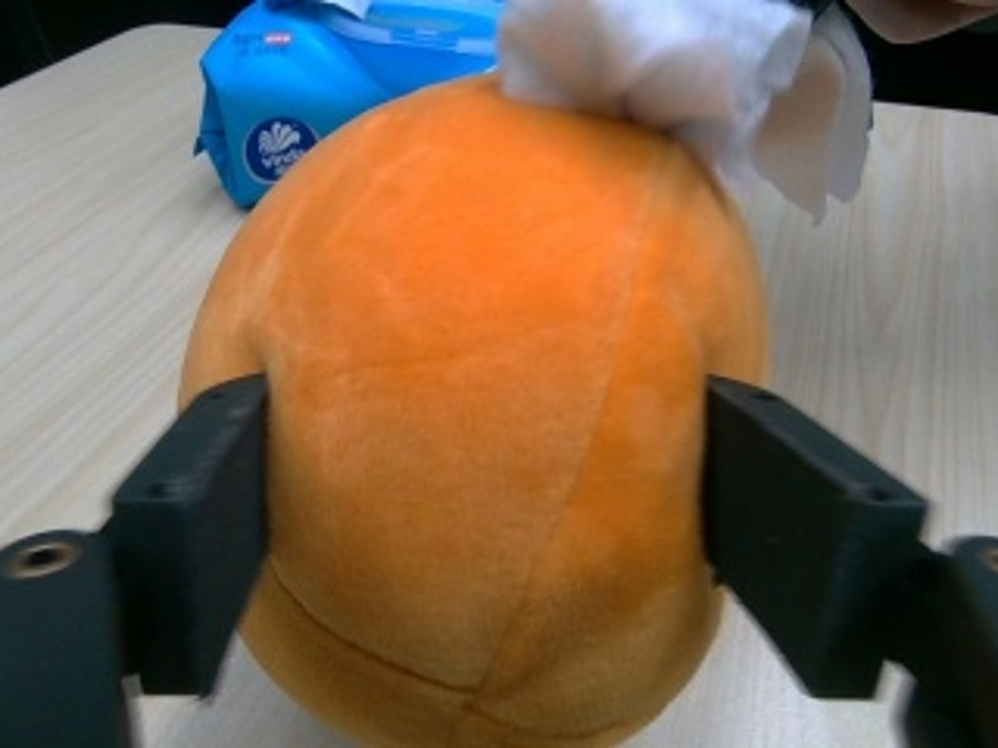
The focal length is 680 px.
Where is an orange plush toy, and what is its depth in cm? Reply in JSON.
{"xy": [481, 294], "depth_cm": 8.0}
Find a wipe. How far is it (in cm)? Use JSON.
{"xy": [709, 70], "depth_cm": 10.3}
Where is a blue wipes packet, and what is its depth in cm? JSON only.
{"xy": [307, 60], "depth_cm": 27.8}
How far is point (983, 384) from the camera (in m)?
0.217
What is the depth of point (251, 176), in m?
0.301
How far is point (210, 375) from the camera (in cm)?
9.9
